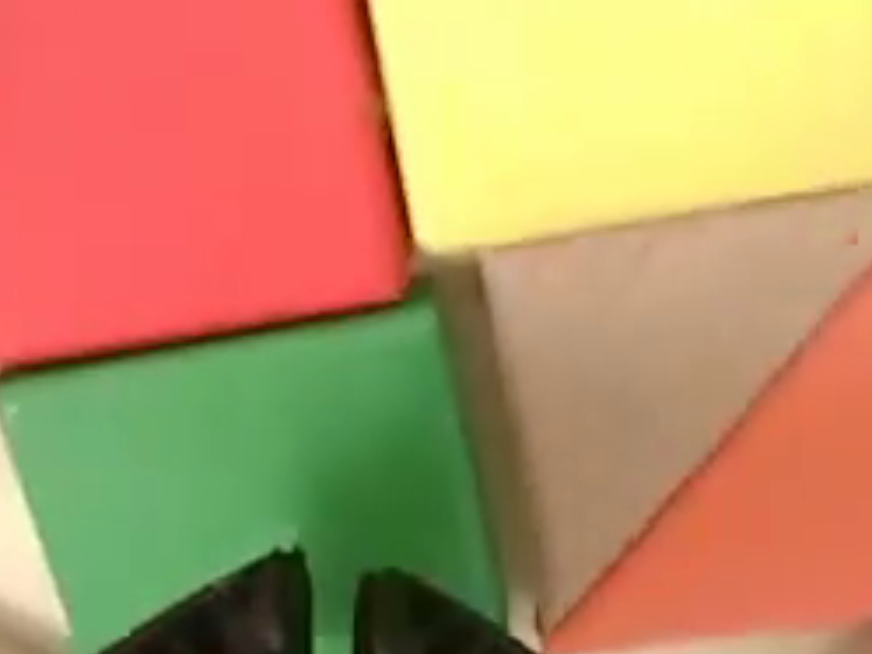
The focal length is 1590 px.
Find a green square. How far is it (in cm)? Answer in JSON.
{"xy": [173, 463], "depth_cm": 12.5}
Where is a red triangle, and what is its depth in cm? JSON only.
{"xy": [40, 110], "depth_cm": 11.4}
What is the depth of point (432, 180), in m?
0.115
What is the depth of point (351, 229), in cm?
11.6
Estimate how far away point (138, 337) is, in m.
0.120
